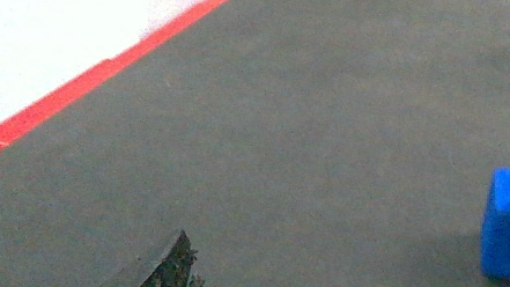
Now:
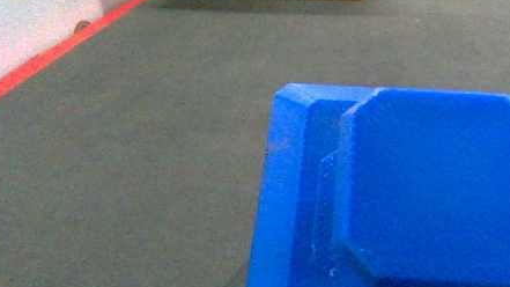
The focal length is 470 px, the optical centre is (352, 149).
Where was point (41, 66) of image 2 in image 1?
[202, 12]
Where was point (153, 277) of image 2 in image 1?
[317, 183]
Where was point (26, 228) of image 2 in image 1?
[210, 135]
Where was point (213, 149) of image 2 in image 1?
[359, 90]
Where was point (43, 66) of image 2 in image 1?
[205, 12]
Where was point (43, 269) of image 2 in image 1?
[227, 166]
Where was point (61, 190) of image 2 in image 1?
[233, 109]
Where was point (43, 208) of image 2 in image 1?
[221, 122]
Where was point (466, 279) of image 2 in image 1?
out of view
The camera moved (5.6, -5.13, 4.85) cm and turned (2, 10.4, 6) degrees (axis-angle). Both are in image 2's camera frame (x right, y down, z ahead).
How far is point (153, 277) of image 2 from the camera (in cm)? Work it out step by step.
Same point in image 1: (317, 183)
Lens distortion: small
Corrected for the turn = (317, 183) rotated by (-2, -10.4, -6) degrees = (234, 209)
Disparity in x = 234 − 153 = 81 px
Pixels from centre = 234 − 352 = -118 px
Depth = (focal length × move right − pixels from centre × move ahead) / disparity = (470 × 5.6 − (-118) × 4.85) / 81 = (2632 − (-572.3)) / 81 = 3204.3 / 81 = 39.6 cm
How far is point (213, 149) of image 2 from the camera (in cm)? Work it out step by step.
Same point in image 1: (359, 90)
Lens distortion: small
Corrected for the turn = (359, 90) rotated by (-2, -10.4, -6) degrees = (268, 110)
Disparity in x = 268 − 213 = 55 px
Pixels from centre = 268 − 352 = -84 px
Depth = (focal length × move right − pixels from centre × move ahead) / disparity = (470 × 5.6 − (-84) × 4.85) / 55 = (2632 − (-407.4)) / 55 = 3039.4 / 55 = 55.3 cm
